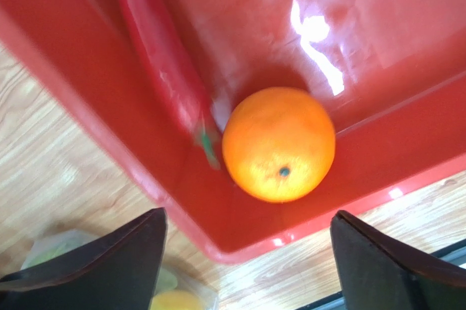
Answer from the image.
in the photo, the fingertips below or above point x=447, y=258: Above.
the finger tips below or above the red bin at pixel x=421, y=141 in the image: Below.
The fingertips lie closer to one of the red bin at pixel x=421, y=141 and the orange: the orange.
